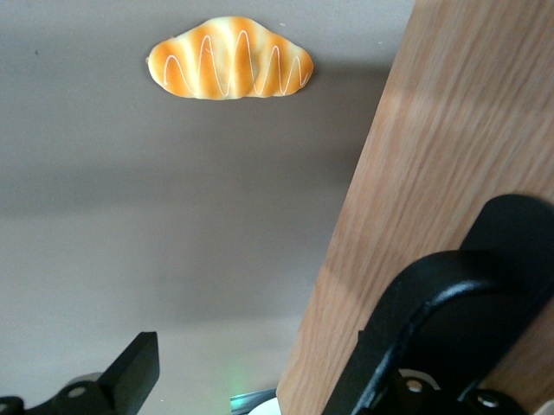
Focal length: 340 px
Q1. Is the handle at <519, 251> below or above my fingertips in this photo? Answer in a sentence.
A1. In the photo, the handle at <519, 251> is above the fingertips.

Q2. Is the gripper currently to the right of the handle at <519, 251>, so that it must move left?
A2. Nope

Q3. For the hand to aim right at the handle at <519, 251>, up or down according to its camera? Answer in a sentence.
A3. In the wrist camera frame, the gripper points at the handle at <519, 251> by going up.

